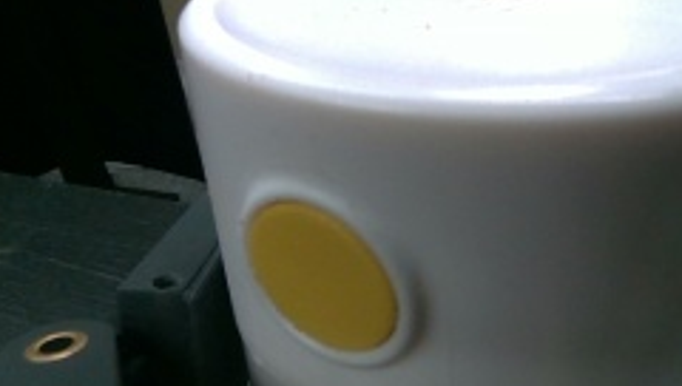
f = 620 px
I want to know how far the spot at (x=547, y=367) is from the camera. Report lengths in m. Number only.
0.059
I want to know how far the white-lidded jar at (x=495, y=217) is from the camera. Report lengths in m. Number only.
0.051
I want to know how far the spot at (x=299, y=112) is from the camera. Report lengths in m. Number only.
0.051
